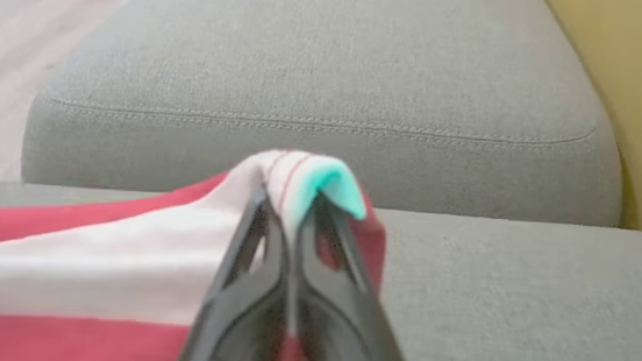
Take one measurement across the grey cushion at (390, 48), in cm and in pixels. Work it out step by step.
True span ≈ 50.0 cm
Endpoints: (100, 27), (578, 63)
Span in the image = √((578 − 100)² + (63 − 27)²) = 479 px
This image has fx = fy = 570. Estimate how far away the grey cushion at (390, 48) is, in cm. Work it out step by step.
Depth = focal length × true span ÷ span in the image = 570 × 50.0 ÷ 479 = 59.5 cm
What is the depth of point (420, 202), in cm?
49.4
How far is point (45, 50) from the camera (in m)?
1.480
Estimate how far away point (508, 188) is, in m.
0.486
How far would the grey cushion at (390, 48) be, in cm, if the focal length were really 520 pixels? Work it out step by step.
Depth = focal length × true span ÷ span in the image = 520 × 50.0 ÷ 479 = 54.3 cm
